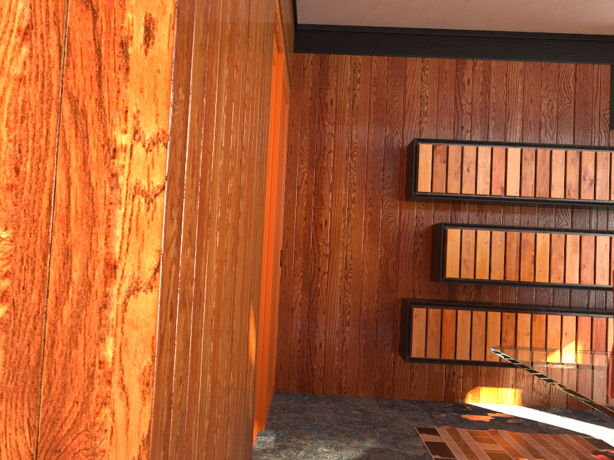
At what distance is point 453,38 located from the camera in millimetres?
4307

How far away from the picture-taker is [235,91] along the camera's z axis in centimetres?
145

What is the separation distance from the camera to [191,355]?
1070 millimetres

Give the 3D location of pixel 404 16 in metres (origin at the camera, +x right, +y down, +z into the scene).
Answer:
(0.65, -1.43, 4.09)

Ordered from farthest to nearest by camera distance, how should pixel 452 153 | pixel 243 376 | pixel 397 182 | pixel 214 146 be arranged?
pixel 397 182
pixel 452 153
pixel 243 376
pixel 214 146

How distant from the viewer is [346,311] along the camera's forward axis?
13.9ft

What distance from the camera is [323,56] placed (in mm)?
4315

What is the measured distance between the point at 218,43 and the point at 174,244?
19.1 inches

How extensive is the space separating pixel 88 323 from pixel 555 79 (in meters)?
4.19

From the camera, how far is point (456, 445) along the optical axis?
323cm

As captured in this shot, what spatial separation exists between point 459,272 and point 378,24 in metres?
1.80

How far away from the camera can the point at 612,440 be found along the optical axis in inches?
137

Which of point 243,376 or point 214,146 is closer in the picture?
point 214,146

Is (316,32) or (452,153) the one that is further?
(316,32)

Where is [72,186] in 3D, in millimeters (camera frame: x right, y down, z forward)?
(-319, -60, 828)

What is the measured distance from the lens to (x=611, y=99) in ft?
14.1

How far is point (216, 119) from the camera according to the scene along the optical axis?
120 centimetres

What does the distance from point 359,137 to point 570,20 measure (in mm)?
1571

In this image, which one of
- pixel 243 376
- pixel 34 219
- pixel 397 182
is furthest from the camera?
pixel 397 182

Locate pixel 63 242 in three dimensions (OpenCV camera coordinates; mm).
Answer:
(-331, 17, 825)

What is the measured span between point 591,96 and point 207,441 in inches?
156

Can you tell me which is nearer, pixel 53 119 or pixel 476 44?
pixel 53 119

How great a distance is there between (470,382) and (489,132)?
5.68ft
